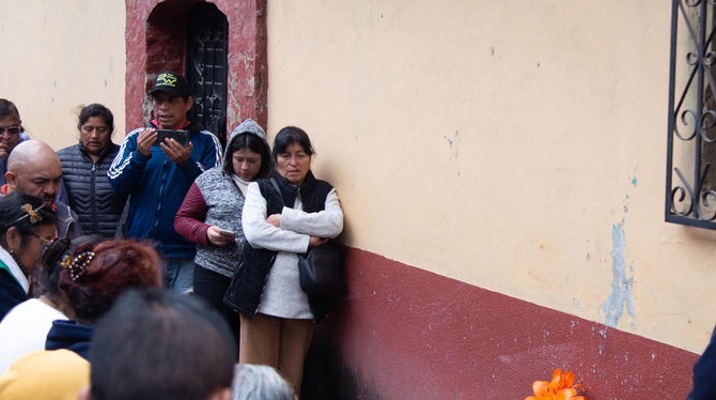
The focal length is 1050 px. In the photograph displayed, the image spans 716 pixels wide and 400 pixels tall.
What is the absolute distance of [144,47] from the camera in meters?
8.11

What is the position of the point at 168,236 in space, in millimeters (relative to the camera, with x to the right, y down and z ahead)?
(-1155, 225, 6415)

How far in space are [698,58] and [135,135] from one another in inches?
149

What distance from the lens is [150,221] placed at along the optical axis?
6.40 meters

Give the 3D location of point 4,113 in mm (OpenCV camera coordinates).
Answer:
(-2234, -544, 6693)

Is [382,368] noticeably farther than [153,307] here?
Yes

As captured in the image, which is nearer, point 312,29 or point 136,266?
point 136,266

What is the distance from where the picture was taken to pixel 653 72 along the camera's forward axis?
385 centimetres

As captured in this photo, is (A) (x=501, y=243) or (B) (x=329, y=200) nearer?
(A) (x=501, y=243)

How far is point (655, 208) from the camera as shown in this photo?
386 cm

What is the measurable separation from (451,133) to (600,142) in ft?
3.41

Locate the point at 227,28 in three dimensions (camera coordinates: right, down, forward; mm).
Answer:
(-964, -1264, 7756)

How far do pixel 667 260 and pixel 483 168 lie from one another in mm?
1205

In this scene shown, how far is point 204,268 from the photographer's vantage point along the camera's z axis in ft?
19.7

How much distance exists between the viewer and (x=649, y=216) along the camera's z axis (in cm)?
389

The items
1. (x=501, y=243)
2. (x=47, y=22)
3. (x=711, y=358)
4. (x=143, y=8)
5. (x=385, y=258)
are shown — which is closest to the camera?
(x=711, y=358)

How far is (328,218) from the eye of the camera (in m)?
5.72

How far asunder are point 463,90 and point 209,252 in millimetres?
1918

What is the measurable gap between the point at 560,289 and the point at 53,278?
6.83ft

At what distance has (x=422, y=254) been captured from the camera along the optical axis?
5269mm

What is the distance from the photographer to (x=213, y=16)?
7944 millimetres

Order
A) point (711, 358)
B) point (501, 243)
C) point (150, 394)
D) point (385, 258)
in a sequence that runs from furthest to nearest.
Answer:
point (385, 258)
point (501, 243)
point (711, 358)
point (150, 394)

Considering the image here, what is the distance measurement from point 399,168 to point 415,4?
2.75ft
